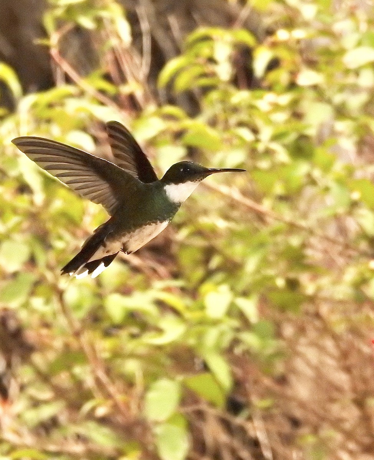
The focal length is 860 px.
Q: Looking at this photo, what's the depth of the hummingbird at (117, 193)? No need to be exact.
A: ~0.45 metres
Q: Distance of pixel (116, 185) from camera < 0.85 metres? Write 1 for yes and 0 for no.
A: 1
